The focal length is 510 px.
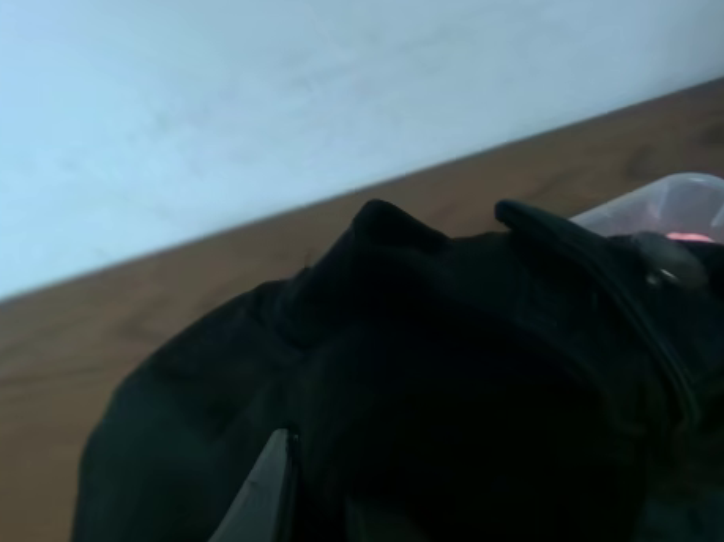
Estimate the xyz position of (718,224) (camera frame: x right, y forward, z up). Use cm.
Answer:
(21.5, 33.3, 2.8)

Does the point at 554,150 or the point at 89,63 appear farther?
the point at 554,150

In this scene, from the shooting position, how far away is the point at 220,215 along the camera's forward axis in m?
0.547

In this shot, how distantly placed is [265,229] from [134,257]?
0.507ft

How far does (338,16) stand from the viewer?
428 mm

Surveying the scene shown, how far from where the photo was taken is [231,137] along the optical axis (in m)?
0.482

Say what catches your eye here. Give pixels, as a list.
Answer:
- black garment (462, 402)

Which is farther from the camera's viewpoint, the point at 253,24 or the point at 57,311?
the point at 57,311

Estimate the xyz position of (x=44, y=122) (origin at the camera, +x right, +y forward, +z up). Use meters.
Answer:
(-0.278, 0.420, 0.131)

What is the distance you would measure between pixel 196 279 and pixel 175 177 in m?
0.107

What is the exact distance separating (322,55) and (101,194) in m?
0.255

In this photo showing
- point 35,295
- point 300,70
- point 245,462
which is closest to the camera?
point 245,462

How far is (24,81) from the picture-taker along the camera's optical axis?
1.284ft

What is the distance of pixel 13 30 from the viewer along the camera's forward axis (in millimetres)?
364

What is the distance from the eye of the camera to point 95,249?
0.536 metres

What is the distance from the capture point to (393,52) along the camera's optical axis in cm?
46.5

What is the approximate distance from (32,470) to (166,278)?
0.218 meters

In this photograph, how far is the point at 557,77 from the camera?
1.751 feet
